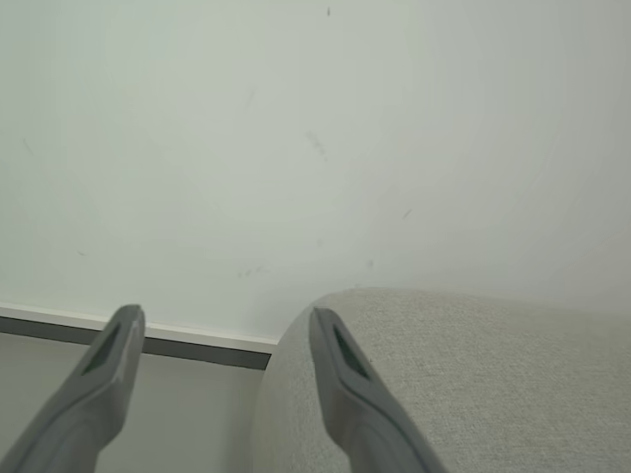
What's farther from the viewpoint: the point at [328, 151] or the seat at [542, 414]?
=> The point at [328, 151] is the more distant one.
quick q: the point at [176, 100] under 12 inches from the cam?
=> No.
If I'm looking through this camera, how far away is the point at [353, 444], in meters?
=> About 0.08 meters from the camera.
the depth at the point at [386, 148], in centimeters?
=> Its depth is about 64 centimeters.
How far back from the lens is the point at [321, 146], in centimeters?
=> The point at [321, 146] sits about 63 centimeters away.
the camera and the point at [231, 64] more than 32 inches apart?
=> No.
